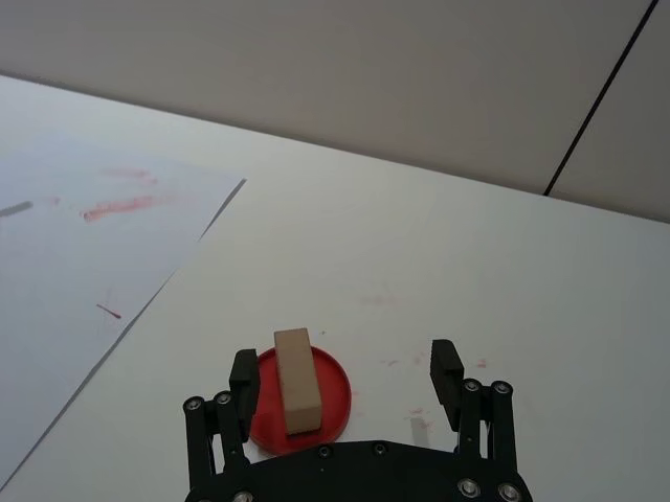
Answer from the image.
Lengthwise, the stamp at pixel (295, 380) comes in at around 5 cm.
Side to side, the width of the stamp at pixel (295, 380) is about 2 cm.
The stamp at pixel (295, 380) has a depth from the camera of 20 cm.
